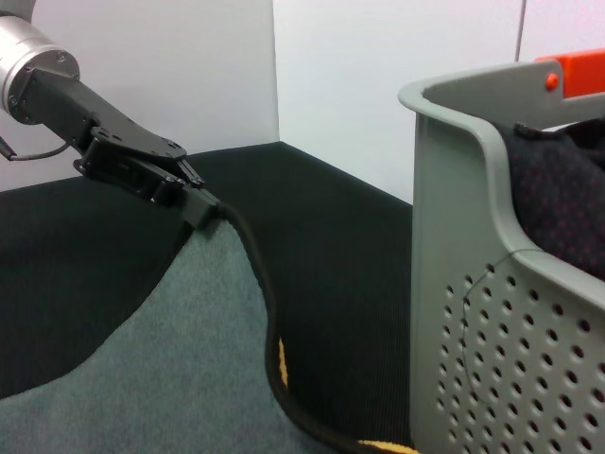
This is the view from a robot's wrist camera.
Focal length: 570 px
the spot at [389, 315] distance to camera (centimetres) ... 50
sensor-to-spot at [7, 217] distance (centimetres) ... 66
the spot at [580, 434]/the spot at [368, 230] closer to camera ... spot at [580, 434]
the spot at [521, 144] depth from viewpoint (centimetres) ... 22
